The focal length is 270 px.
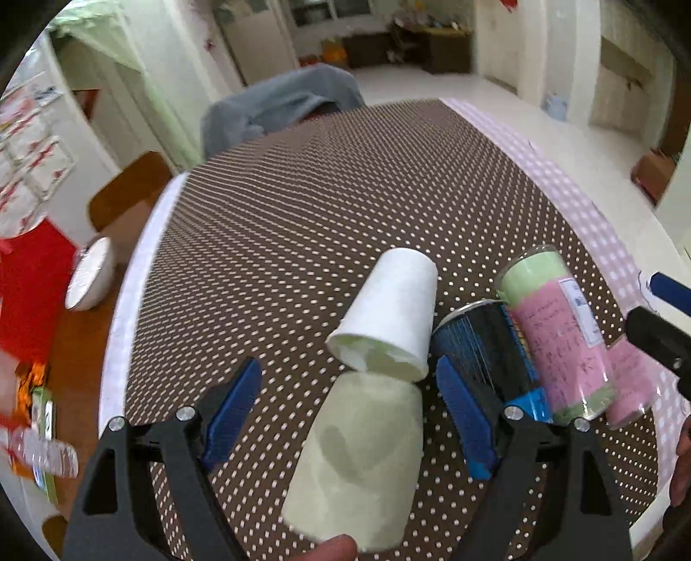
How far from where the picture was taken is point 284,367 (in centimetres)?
22.8

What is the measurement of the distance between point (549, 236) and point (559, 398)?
0.20 meters

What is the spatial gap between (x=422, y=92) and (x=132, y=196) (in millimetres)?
2821

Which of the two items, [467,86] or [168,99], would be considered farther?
[467,86]

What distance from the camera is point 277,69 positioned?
244.2cm

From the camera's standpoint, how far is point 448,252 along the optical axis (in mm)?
257

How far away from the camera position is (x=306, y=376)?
221 millimetres

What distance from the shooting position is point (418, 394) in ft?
0.51

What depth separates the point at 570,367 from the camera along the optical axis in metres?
0.12

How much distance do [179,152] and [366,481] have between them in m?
2.45

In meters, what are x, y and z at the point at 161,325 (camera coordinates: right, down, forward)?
(-0.243, 0.047, 0.285)

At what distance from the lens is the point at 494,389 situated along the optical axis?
0.426ft

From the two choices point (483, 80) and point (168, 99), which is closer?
point (168, 99)

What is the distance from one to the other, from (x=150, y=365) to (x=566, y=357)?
0.42 meters

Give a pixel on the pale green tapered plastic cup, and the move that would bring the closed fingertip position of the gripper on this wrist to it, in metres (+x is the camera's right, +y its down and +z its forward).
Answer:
[363, 458], offset (0.009, 0.056, -0.009)

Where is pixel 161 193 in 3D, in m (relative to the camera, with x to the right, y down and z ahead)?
(-0.449, -0.229, 0.496)

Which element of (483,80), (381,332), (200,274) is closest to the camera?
(381,332)

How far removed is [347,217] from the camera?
0.31 m
